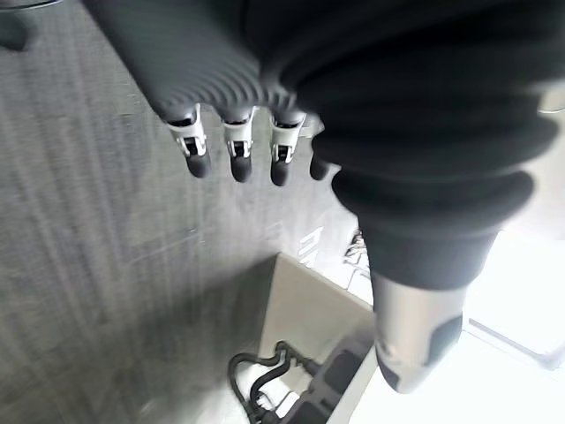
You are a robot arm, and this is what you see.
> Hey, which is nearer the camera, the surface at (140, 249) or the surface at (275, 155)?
the surface at (275, 155)
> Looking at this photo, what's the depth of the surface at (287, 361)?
Close to 132.4cm.
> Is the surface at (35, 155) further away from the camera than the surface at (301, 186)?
nope
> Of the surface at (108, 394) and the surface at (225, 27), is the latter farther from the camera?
nope
